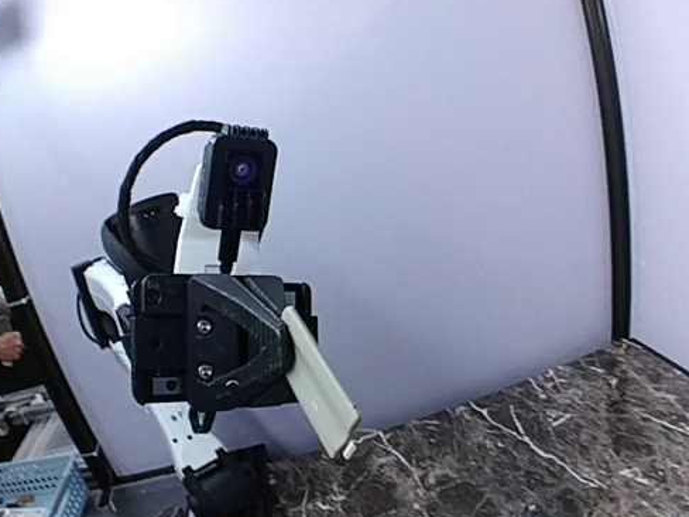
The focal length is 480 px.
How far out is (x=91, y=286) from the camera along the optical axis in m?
0.52

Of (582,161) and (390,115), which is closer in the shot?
(390,115)

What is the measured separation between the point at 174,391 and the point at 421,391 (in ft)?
2.07

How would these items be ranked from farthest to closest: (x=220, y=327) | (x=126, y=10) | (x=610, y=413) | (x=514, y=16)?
(x=514, y=16) > (x=610, y=413) > (x=126, y=10) > (x=220, y=327)

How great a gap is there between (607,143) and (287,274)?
608 mm

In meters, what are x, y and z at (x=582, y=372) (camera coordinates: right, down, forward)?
(0.419, 0.195, 0.763)

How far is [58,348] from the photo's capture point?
66.2 centimetres

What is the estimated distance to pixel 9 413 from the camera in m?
0.99

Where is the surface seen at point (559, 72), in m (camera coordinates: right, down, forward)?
(0.364, -0.320, 0.729)

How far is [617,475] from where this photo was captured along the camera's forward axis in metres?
0.52

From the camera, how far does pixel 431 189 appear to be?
72.6cm

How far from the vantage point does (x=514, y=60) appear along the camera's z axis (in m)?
0.71

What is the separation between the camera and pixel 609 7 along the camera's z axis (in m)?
0.68

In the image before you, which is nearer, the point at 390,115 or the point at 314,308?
the point at 390,115

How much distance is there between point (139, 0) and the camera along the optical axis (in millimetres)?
566

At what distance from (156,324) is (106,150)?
49.2cm

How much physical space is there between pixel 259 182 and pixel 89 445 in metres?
0.69

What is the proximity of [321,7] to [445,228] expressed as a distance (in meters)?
0.38

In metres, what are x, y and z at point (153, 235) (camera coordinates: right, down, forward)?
(-0.124, -0.016, 0.296)

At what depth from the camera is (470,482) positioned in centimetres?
59.0

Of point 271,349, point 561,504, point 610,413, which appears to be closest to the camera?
point 271,349

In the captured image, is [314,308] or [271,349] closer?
[271,349]

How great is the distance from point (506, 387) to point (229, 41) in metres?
0.75
